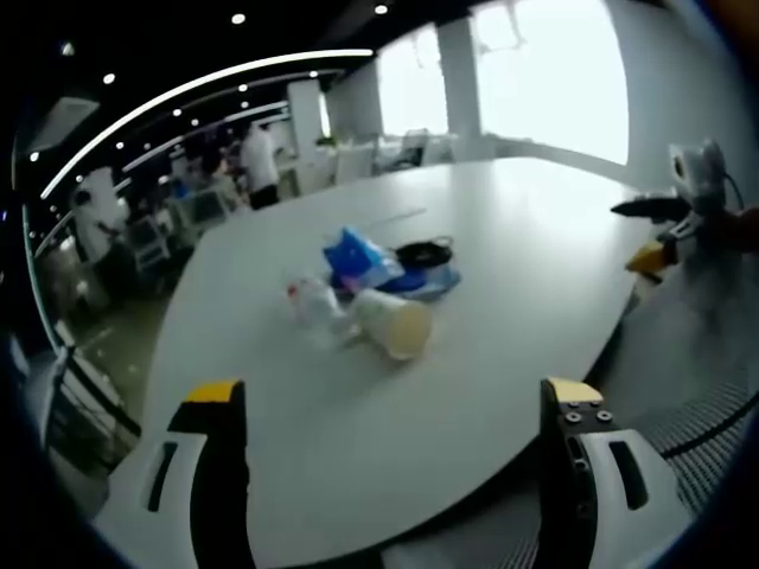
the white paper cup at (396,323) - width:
2.1in
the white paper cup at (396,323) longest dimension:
3.6in
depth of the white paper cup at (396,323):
9.8in
